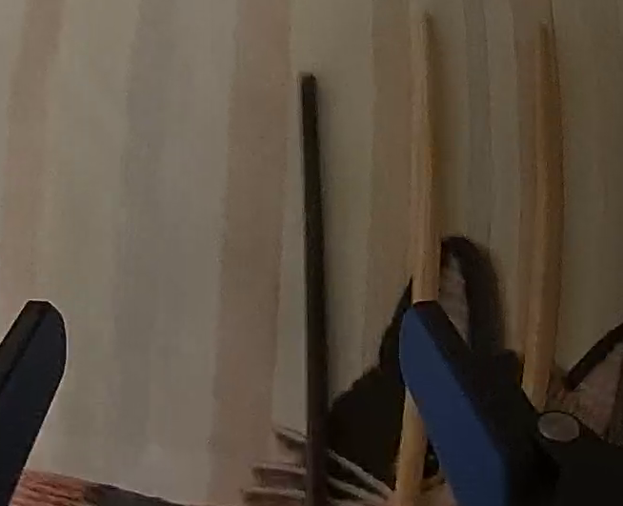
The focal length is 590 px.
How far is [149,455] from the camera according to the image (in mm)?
164

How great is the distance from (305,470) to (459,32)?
142 millimetres

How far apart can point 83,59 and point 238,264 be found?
0.08m

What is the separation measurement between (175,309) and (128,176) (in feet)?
0.13

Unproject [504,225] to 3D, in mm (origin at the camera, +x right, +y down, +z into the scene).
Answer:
(60, -7, 173)

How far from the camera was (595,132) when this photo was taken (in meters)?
0.17

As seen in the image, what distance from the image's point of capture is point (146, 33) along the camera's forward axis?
15.9 centimetres

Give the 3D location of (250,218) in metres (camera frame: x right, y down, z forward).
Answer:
(-0.017, -0.010, 0.165)

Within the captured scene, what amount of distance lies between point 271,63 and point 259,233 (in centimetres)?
5.0

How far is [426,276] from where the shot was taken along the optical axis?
170 millimetres

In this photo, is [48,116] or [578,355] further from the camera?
[578,355]

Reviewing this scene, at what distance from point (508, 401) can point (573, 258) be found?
10.7 centimetres

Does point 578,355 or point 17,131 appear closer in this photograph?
point 17,131

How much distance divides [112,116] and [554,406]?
16.7 centimetres

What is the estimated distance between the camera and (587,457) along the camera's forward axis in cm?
7.5

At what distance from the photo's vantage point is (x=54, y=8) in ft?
0.51

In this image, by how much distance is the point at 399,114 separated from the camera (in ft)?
0.55

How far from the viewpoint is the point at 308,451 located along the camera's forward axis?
0.556ft

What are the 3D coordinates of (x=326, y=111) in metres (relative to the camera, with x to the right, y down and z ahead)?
(0.005, -0.041, 0.166)

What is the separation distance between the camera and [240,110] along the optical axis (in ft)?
0.54
